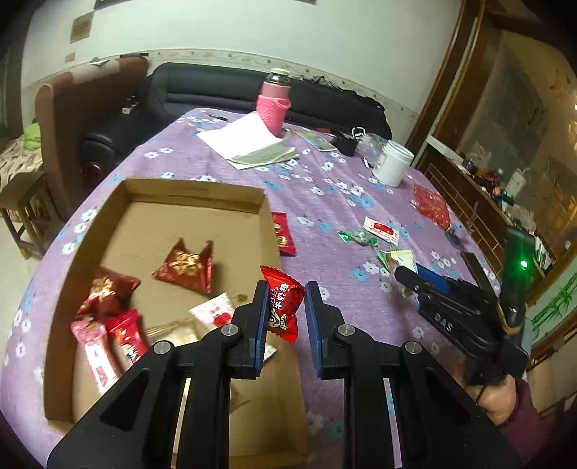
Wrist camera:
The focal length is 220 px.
Give the depth of the red candy at column 282, row 304 relative to the camera.
11.4 cm
Which is closest to the camera between pixel column 302, row 334 and pixel column 244, row 314?
pixel column 244, row 314
Between pixel column 441, row 223 and pixel column 356, row 232, what's closest to the camera?
pixel column 356, row 232
Tell me the distance from the viewpoint to pixel column 268, row 73.
126.5 cm
Depth of pixel column 292, row 103 from the viewer?
130.4 cm
